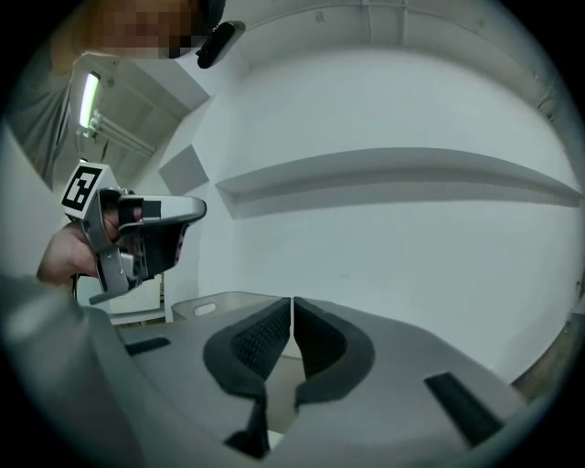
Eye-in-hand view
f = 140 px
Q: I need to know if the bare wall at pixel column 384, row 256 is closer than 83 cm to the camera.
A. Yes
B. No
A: A
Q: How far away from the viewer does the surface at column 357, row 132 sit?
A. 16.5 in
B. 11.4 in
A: A
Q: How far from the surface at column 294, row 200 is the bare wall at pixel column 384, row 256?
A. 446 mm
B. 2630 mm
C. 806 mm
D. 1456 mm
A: A
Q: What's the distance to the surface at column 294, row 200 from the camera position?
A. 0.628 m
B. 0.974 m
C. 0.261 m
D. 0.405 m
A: A
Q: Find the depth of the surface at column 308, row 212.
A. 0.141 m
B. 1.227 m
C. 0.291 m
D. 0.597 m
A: D
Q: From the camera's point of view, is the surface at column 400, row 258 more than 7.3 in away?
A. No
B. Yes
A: B
